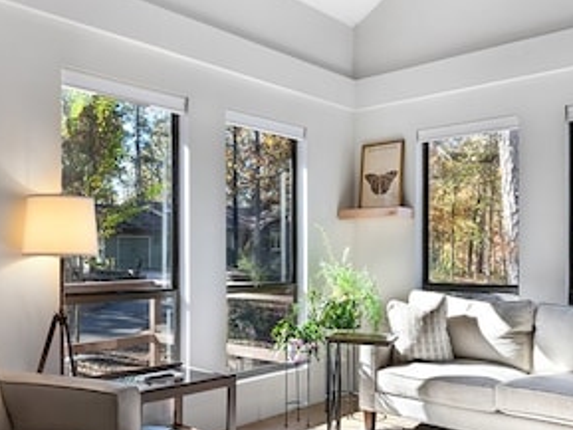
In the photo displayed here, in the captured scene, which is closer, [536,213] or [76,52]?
[76,52]

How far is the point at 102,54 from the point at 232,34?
1043 millimetres

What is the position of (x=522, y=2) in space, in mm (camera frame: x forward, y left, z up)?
(4550, -1668, 1482)

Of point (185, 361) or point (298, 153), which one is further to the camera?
point (298, 153)

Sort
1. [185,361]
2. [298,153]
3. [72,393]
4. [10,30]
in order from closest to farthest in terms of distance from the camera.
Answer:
1. [72,393]
2. [10,30]
3. [185,361]
4. [298,153]

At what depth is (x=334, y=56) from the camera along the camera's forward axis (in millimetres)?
5366

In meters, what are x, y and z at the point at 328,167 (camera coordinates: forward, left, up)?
(5.20, -0.34, 0.37)

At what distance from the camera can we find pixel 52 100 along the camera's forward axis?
345 centimetres

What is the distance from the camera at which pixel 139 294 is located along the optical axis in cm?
383

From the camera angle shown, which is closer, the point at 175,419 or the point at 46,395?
the point at 46,395

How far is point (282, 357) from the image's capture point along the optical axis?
15.4ft

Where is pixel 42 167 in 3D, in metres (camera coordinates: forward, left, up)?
(3.40, 1.27, 0.24)

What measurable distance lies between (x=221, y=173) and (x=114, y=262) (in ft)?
3.28

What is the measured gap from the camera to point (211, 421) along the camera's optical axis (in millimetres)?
4058

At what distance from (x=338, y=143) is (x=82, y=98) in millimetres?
2297

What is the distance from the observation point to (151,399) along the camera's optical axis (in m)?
3.00

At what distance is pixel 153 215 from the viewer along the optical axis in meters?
3.99

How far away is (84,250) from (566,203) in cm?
310

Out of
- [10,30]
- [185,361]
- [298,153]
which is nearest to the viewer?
[10,30]

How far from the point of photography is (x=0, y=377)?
2744 millimetres

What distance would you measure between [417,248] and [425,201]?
39cm

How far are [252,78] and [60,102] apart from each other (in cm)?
146

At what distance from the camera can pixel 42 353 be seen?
3296 millimetres
